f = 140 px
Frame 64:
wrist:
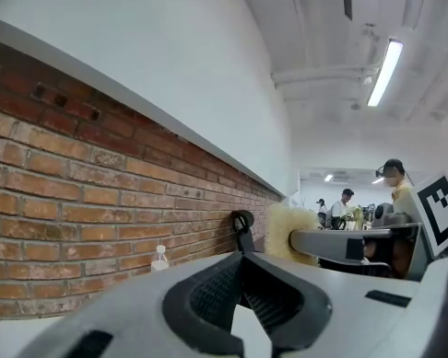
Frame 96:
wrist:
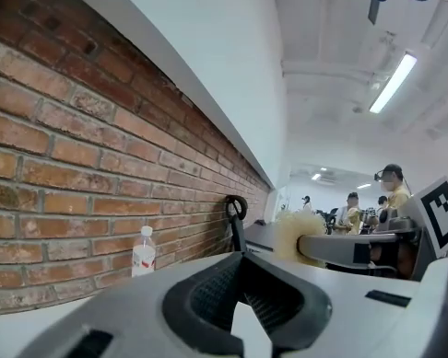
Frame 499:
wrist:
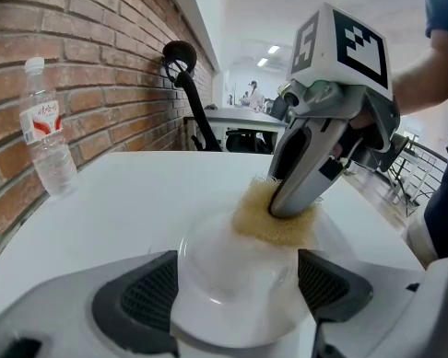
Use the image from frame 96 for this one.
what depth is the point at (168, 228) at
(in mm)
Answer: Maybe 535mm.
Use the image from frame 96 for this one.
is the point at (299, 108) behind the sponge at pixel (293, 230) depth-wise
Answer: yes
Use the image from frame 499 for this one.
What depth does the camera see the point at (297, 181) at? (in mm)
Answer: Roughly 116mm.
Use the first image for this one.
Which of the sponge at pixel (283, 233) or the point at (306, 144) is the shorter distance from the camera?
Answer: The sponge at pixel (283, 233), I think.
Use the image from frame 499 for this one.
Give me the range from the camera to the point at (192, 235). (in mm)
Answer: The point at (192, 235) sits about 133mm away.
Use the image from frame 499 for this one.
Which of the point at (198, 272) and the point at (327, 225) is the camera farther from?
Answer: The point at (327, 225) is deeper.
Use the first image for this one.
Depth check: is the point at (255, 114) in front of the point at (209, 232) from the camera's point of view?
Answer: no
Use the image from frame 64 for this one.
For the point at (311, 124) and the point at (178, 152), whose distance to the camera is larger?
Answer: That would be the point at (311, 124).
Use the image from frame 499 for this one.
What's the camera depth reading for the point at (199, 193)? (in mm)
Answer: About 195mm from the camera.
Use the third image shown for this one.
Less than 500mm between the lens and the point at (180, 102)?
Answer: no
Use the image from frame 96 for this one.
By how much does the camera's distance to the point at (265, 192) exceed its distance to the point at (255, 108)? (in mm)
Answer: About 1555mm further away.
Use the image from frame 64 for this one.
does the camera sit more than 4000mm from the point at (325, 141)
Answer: no
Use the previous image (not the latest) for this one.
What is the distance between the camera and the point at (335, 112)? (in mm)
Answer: I'd estimate 2114mm.
